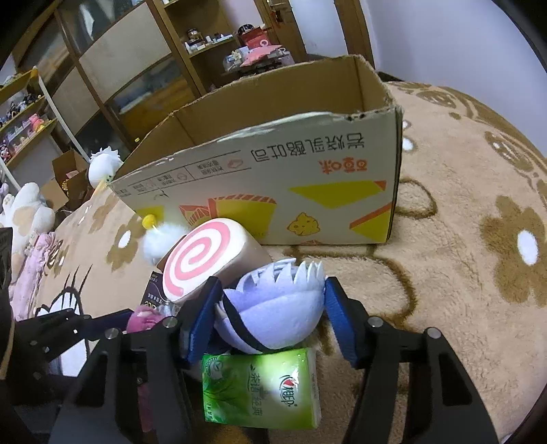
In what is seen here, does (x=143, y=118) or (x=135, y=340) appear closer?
(x=135, y=340)

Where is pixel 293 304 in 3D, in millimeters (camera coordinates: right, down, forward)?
(10, 39, 100)

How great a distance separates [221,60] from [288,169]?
1547mm

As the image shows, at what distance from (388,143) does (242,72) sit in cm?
134.5

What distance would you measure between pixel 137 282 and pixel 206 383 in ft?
0.58

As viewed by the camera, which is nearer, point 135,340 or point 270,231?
point 135,340

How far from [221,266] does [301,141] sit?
90mm

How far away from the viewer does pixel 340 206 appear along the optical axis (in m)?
0.13

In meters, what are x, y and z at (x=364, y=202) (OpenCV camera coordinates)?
(0.055, -0.015, 0.120)

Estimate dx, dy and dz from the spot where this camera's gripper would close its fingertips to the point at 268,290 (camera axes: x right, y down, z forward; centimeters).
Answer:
(-0.3, -0.5, -2.8)

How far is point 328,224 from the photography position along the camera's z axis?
0.15 m

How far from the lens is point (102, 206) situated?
451 mm

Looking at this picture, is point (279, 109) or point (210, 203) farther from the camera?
point (279, 109)

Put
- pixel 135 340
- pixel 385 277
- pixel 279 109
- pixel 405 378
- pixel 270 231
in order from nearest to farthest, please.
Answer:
pixel 135 340, pixel 405 378, pixel 385 277, pixel 270 231, pixel 279 109

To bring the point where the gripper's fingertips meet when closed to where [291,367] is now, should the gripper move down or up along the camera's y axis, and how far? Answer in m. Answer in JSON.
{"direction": "down", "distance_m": 0.043}

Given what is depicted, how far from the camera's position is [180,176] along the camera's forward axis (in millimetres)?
128

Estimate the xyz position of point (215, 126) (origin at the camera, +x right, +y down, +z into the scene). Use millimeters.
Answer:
(-76, -133, 249)

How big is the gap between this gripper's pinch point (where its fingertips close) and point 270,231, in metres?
0.05

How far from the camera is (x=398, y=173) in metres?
0.10

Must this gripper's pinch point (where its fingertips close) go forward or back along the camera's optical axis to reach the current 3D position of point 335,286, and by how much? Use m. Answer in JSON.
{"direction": "back", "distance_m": 0.024}

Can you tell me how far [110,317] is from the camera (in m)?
0.12

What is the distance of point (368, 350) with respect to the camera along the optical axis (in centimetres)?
6.2

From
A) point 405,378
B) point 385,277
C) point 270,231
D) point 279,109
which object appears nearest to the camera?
point 405,378

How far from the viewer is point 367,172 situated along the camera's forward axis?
0.10 meters

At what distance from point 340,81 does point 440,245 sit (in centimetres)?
18.0

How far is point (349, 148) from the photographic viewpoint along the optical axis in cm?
9.1

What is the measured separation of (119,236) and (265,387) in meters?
0.36
